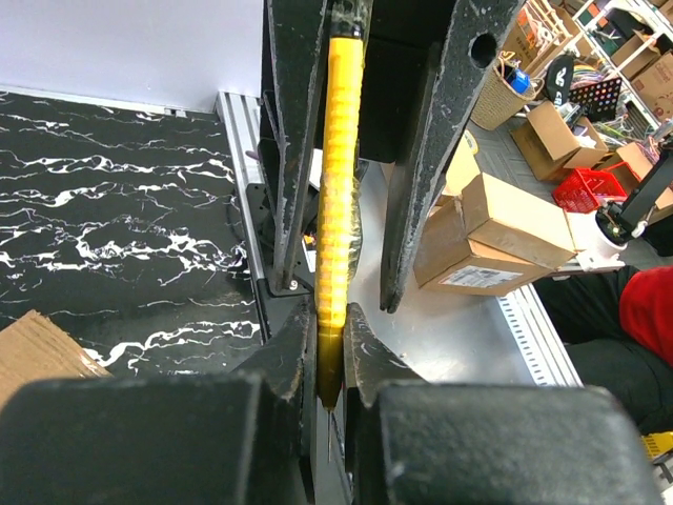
(1) What's the camera's distance to the spot at pixel <653, 83>?
Solution: 3021 millimeters
(2) What's the camera's distance to the spot at pixel <373, 187>?
Solution: 801 millimeters
(3) What's the camera's distance to the spot at pixel <208, 78>?
Solution: 717 millimeters
(4) What's the camera's distance to the spot at pixel <575, 92>?
Solution: 2776 millimeters
(5) What's the camera's distance to the spot at pixel <621, 234>?
Solution: 918 millimeters
(6) What's the camera's distance to the spot at pixel <335, 230>?
Solution: 118 millimeters
